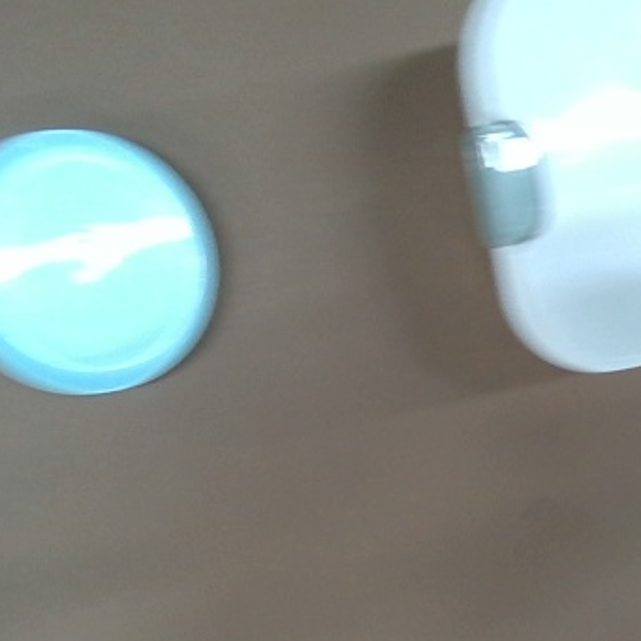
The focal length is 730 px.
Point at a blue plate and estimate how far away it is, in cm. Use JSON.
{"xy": [76, 265], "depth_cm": 52.8}
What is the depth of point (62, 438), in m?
0.562
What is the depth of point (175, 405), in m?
0.566
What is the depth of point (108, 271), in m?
0.531
